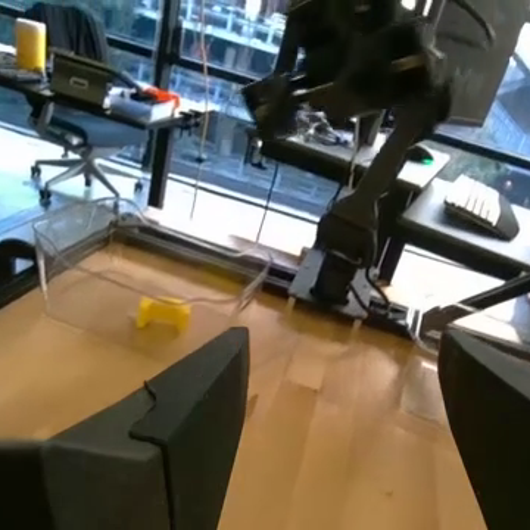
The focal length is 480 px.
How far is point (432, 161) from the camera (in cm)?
136.2
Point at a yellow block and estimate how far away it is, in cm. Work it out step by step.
Location: (168, 311)
Endpoints: (138, 312), (190, 315)
Apparent size = sqrt((190 - 138)^2 + (315 - 312)^2) = 52 px
Actual size: about 6.6 cm
Distance from the camera = focal length * actual size / apparent size = 480 * 6.6 / 52 = 60.9 cm
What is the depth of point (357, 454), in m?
0.509
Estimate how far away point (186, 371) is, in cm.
8.1
